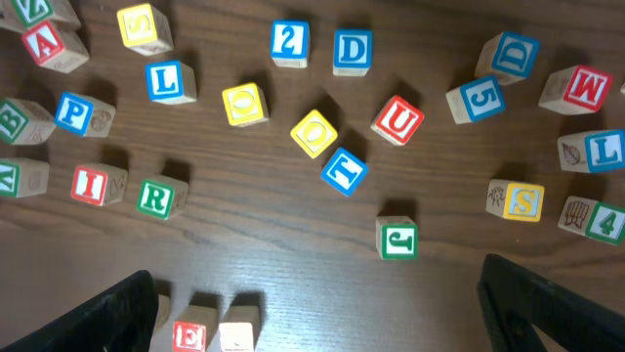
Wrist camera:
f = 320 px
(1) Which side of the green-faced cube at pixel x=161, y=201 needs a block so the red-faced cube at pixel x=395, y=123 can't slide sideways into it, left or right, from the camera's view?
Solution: Right
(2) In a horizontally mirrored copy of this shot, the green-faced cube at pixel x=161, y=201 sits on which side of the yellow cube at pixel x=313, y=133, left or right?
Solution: Right
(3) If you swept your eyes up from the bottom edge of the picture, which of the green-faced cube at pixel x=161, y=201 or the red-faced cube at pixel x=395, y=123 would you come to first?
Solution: The green-faced cube
